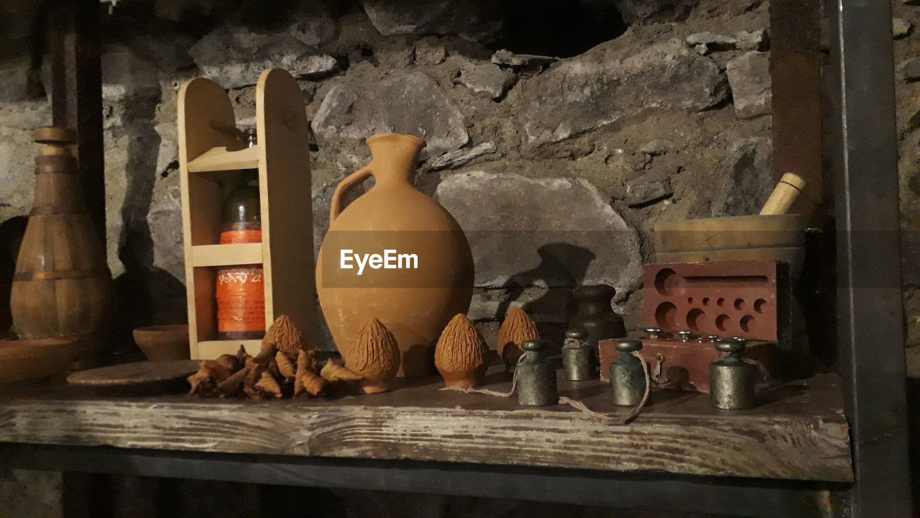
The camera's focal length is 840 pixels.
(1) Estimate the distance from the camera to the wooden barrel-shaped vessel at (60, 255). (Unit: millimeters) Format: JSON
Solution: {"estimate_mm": 1199}
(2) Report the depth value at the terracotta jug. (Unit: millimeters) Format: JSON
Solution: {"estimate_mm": 1029}
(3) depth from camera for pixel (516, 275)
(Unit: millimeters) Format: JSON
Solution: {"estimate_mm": 1328}
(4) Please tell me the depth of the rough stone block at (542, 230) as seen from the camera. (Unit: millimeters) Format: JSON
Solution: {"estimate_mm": 1317}
